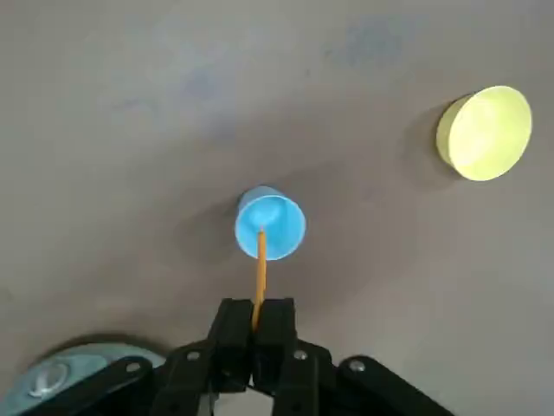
1. whats closer to the camera the surface at column 24, row 147 or the surface at column 430, row 227
Options: the surface at column 24, row 147 | the surface at column 430, row 227
the surface at column 24, row 147
2. the camera and the surface at column 284, row 192 less than 600 mm apart?
Options: No | Yes
Yes
3. quick check: the surface at column 327, row 270 or the surface at column 422, row 34 closer to cam?
Options: the surface at column 327, row 270 | the surface at column 422, row 34
the surface at column 422, row 34
4. Along the viewing direction, how far away is the surface at column 2, row 179?
Options: 374 mm | 196 mm
374 mm
5. What distance separates the surface at column 41, row 221 from the camera?
Options: 821 mm | 3532 mm | 396 mm | 1703 mm
396 mm
